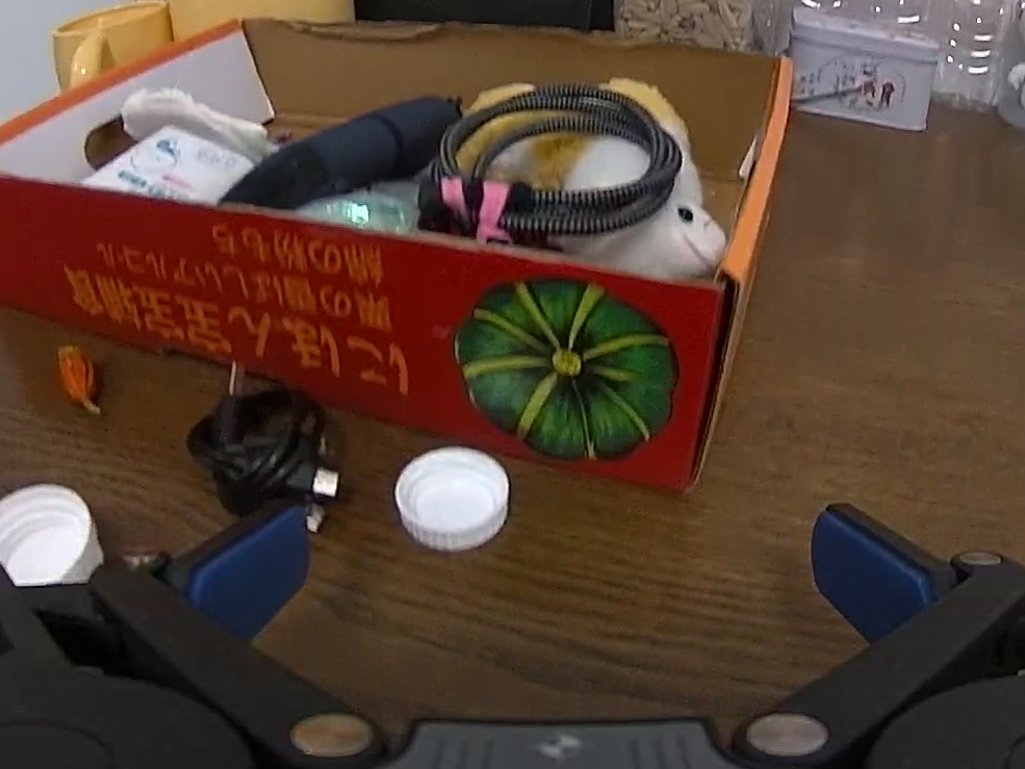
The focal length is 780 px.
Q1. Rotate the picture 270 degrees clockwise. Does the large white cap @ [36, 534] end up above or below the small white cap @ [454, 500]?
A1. Below

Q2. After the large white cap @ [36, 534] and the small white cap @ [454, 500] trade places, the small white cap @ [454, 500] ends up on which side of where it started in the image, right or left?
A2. Left

